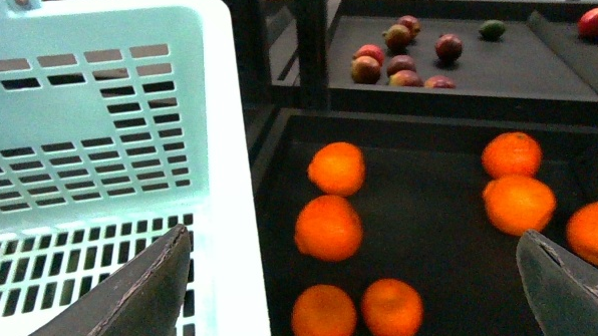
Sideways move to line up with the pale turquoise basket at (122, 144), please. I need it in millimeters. 167 mm left
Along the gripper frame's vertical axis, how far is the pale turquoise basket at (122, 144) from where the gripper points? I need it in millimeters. 85 mm down
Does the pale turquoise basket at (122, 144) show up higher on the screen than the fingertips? yes
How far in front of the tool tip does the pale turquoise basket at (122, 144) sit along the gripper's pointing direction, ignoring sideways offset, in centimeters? 20.3 cm
